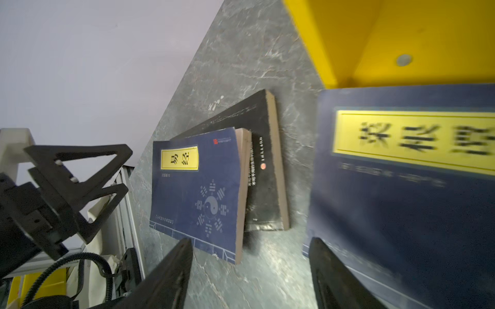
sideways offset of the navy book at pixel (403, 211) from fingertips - right 10.0 centimetres
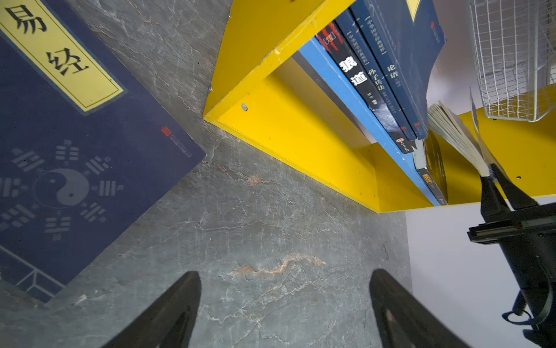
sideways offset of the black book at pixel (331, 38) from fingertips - right 3.7 centimetres
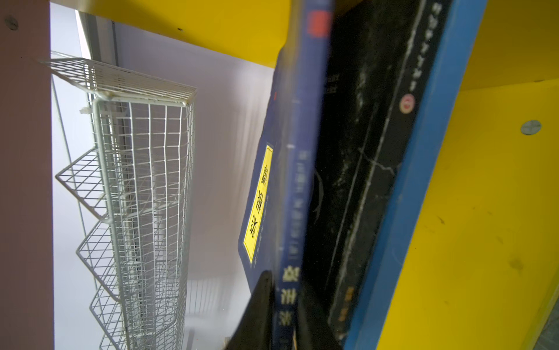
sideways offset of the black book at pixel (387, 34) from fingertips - right 4.2 centimetres
